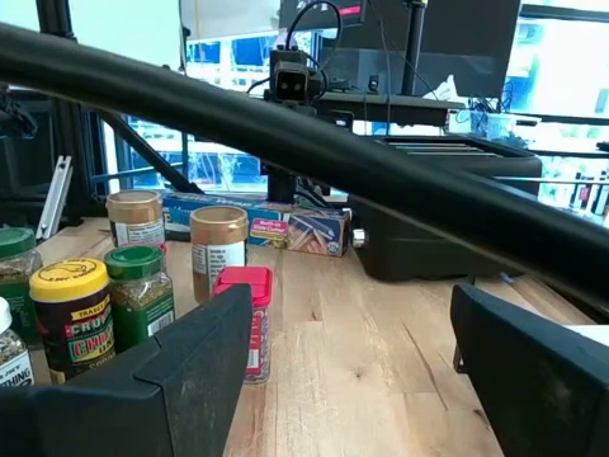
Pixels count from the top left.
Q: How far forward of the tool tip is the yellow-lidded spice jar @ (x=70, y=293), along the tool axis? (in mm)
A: I'd say 147 millimetres.
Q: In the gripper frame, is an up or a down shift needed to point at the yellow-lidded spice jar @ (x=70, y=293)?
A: It's down in the gripper's frame.
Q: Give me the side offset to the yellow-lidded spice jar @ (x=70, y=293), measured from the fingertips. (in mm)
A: Looks like 176 millimetres to the left.
